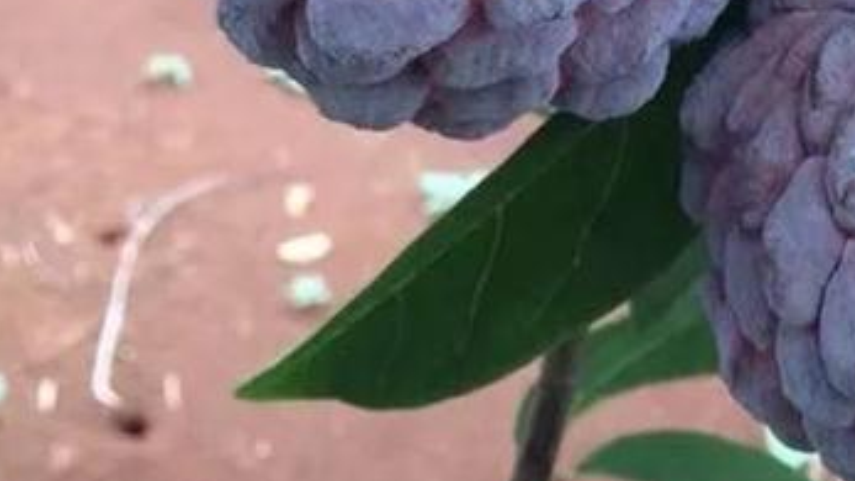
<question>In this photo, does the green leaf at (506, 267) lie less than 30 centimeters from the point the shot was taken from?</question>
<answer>No.</answer>
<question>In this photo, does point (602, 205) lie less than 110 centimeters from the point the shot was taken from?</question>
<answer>Yes.</answer>
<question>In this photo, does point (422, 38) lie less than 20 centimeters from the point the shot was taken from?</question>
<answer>No.</answer>
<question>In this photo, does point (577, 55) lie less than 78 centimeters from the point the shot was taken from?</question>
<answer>Yes.</answer>
